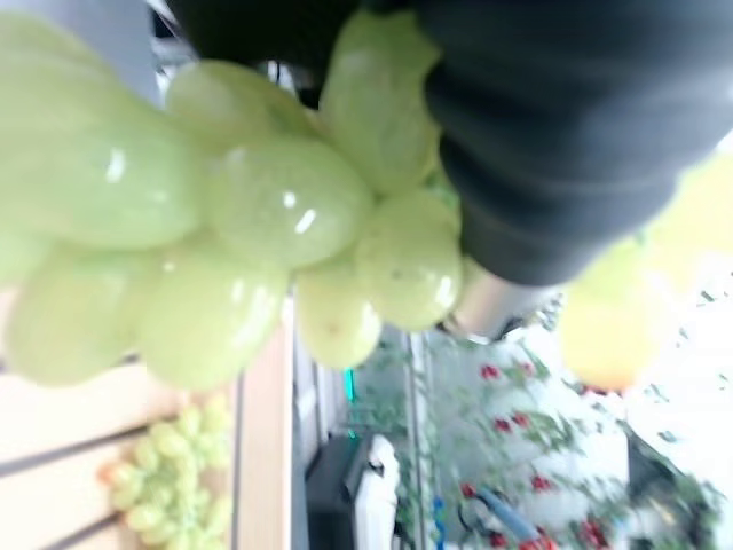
does the camera sit more than 3 centimetres from the surface at (203,221)
Answer: yes
Let me know the depth of the surface at (261,127). Report lengths in centimetres. A rough figure will do. Write numbers in words.
Answer: eight centimetres
Checking: how far is the surface at (467,159) from my camera right now? Report lengths in centimetres. A rough figure will do. Write numbers in words.
Answer: six centimetres
